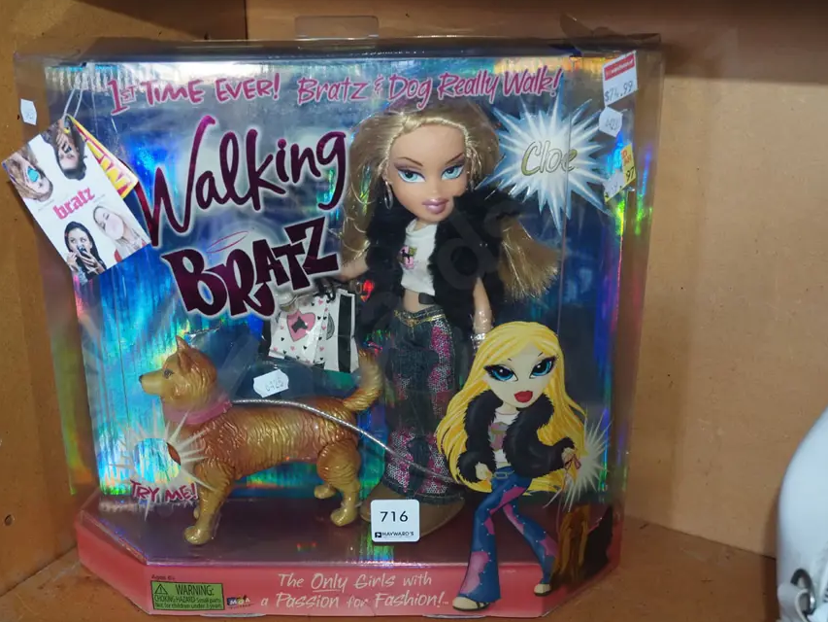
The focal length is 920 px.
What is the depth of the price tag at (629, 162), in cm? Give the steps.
Endpoints: (625, 145), (630, 184)
True span ≈ 2.1 cm
Apparent span = √((630 - 625)² + (184 - 145)²) = 39 px
Depth = focal length · true span / apparent span = 920 · 2.1 / 39 = 49.5 cm
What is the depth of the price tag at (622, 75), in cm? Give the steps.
Endpoints: (634, 51), (605, 105)
True span ≈ 3.1 cm
Apparent span = √((634 - 605)² + (105 - 51)²) = 61 px
Depth = focal length · true span / apparent span = 920 · 3.1 / 61 = 46.8 cm
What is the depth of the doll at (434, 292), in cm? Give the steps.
Endpoints: (407, 105), (445, 525)
True span ≈ 24.5 cm
Apparent span = √((445 - 407)² + (525 - 105)²) = 422 px
Depth = focal length · true span / apparent span = 920 · 24.5 / 422 = 53.4 cm
